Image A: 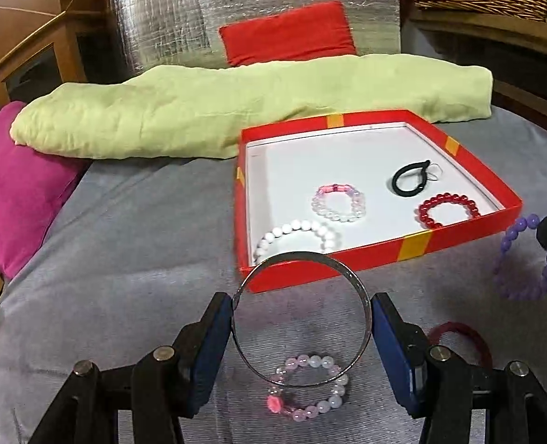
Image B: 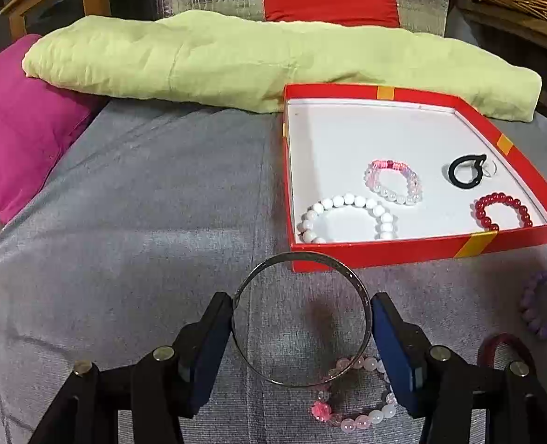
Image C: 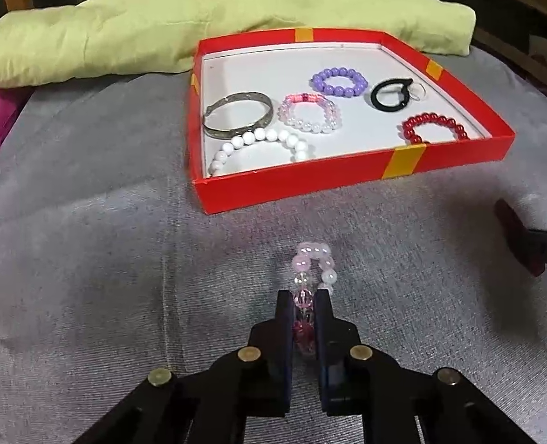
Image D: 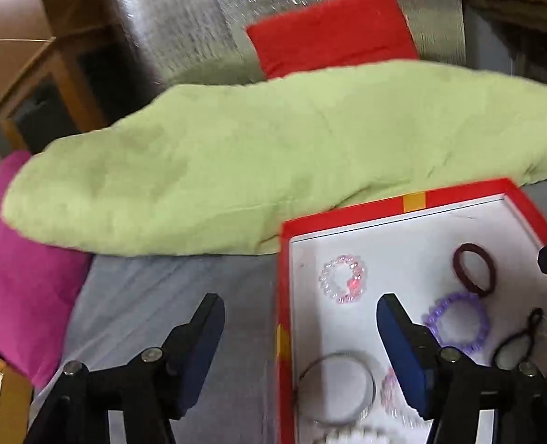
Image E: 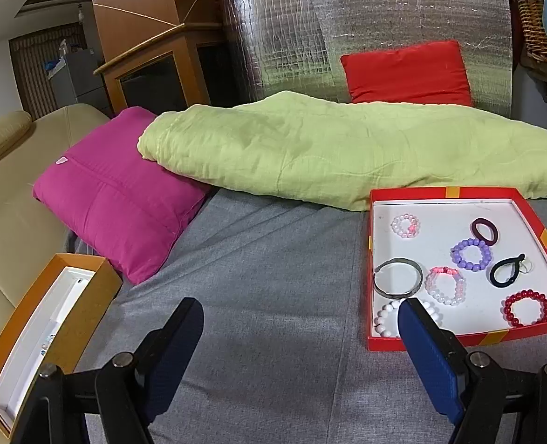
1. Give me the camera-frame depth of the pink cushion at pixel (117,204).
46.9 centimeters.
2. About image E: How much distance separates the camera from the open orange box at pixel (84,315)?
36.8 centimeters.
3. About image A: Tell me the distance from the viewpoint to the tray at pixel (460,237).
20.6 centimeters.
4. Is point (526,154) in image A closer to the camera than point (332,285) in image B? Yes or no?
No.
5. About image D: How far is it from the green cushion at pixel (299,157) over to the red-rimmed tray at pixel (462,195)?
18.0 centimeters.
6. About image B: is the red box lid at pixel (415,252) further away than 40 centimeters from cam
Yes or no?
No.
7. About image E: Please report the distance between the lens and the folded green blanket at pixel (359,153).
43.3 centimeters.
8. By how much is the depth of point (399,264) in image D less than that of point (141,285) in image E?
18.1 centimeters.
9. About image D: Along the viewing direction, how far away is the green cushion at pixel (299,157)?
27.6 centimeters.
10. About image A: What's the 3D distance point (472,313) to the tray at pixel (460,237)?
7.2 centimeters.
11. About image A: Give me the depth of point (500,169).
29.5 centimeters.
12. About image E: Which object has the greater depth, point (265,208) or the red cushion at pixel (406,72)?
The red cushion at pixel (406,72).
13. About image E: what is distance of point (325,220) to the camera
45.7 centimeters.
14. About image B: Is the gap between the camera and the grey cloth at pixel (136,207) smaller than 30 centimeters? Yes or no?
Yes.
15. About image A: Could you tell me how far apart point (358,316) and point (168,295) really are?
15.7 centimeters.
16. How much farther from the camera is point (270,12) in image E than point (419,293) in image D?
58.0 centimeters.
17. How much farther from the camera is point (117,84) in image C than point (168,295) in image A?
8.2 centimeters.
